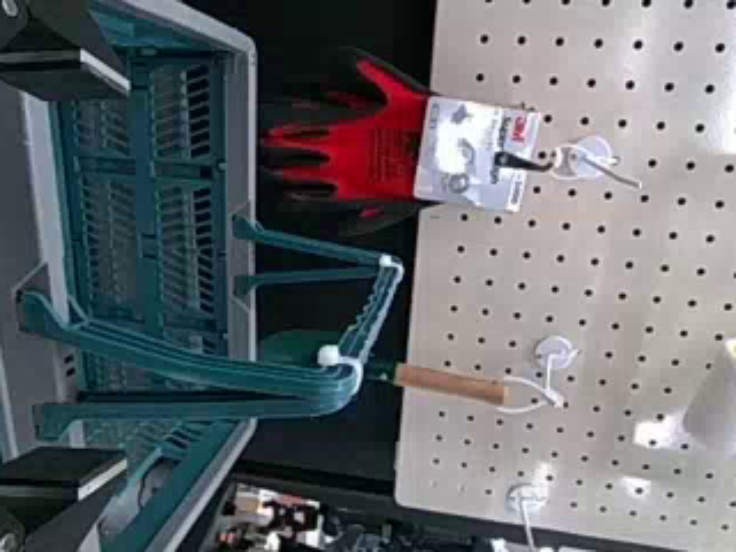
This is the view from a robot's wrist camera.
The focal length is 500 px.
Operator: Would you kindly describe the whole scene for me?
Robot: The view appears turned on its side, with a teal and grey basket on the left and a white pegboard with hooks on the right. Red and black gloves with a cardboard tag hang from one hook, and a tool with a wooden handle hangs by a loop from another. Dark gripper parts show at the left edge, and there is some clutter at the bottom.
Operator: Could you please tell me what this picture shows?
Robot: It shows a teal shopping basket with its handles sticking out, next to a white pegboard where a pair of red and black gloves and a wooden-handled tool are hanging.
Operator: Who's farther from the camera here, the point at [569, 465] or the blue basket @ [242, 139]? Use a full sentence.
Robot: Of the pair the point at [569, 465] and the blue basket @ [242, 139], the one farther out is the point at [569, 465].
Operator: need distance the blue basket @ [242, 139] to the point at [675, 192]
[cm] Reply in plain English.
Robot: Straight-line distance, the blue basket @ [242, 139] to the point at [675, 192]: 35 cm.
